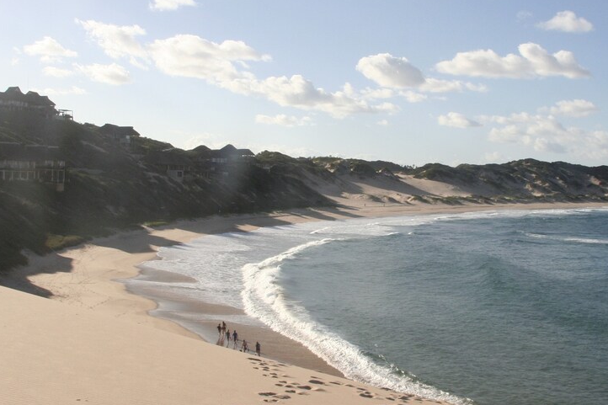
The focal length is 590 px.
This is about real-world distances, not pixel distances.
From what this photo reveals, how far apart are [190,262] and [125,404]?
99.9ft

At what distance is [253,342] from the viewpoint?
21369mm

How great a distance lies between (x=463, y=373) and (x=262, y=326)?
875cm

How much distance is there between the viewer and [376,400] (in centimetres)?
1307

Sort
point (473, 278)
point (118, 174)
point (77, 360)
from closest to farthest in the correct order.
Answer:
point (77, 360), point (473, 278), point (118, 174)

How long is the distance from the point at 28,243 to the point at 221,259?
11643 millimetres

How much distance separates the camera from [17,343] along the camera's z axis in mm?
12951

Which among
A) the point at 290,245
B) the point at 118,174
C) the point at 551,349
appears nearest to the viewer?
the point at 551,349

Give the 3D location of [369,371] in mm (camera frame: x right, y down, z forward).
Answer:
(2072, 5321, 18419)

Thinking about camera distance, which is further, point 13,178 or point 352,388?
point 13,178

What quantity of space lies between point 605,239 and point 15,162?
55.6 m

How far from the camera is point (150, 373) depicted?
40.8 feet

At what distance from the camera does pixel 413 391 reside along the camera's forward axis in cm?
1653

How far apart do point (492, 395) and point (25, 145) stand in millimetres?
50934

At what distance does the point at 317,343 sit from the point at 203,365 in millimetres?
8091

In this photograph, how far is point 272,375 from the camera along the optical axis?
46.0ft

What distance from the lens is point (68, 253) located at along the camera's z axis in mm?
39847

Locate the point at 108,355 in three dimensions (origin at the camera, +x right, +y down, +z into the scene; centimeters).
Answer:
(-421, 334, 1336)

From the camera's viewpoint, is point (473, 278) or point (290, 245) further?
point (290, 245)

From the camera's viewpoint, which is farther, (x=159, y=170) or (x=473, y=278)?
(x=159, y=170)

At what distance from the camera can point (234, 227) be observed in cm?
6207

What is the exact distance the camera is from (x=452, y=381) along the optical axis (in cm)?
1747

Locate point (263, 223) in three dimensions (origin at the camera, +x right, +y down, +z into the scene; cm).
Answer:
(-450, 243, 6822)
